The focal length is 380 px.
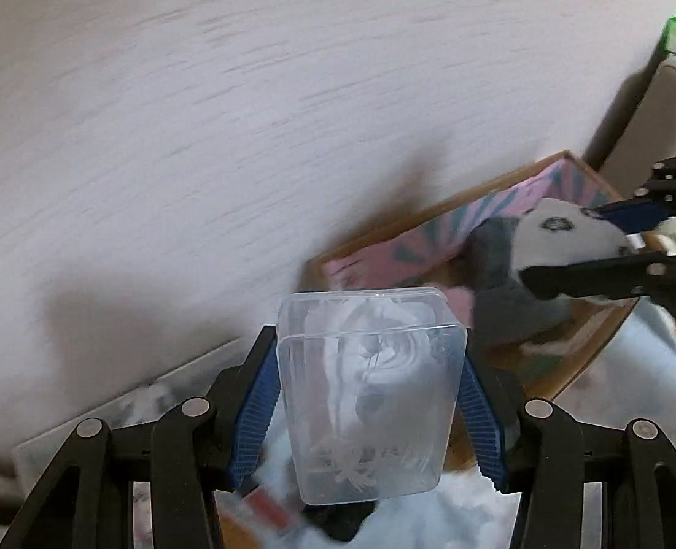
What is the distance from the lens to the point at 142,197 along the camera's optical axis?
15.4 centimetres

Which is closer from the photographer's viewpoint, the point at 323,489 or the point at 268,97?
the point at 323,489

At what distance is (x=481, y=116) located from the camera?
0.237 metres

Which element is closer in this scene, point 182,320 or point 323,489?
point 323,489

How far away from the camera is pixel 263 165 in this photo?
0.179m

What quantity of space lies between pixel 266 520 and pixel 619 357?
396 millimetres

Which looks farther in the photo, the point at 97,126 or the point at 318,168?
the point at 318,168

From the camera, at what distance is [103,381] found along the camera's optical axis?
23.6cm

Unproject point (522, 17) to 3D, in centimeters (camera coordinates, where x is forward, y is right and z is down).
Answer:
(17.7, 11.4, -16.3)

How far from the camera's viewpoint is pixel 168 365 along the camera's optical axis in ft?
0.886

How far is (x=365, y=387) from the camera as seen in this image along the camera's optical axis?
0.109m

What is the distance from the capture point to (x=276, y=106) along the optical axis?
0.512 ft

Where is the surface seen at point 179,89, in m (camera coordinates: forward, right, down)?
(0.126, -0.063, -0.071)

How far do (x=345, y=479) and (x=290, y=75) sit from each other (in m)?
0.160

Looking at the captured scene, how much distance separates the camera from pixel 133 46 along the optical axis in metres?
0.102

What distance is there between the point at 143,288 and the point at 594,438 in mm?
215

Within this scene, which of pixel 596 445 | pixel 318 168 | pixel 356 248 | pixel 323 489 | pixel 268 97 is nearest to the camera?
pixel 596 445

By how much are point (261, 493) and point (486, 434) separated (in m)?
0.254

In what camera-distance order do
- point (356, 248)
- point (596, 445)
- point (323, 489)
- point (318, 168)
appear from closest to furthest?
point (596, 445) < point (323, 489) < point (318, 168) < point (356, 248)

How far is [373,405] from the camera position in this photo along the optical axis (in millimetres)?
110

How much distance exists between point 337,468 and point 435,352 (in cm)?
5.1

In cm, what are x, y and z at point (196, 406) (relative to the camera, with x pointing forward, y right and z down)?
(7.9, -3.3, 3.0)

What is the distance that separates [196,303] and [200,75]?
14.9cm
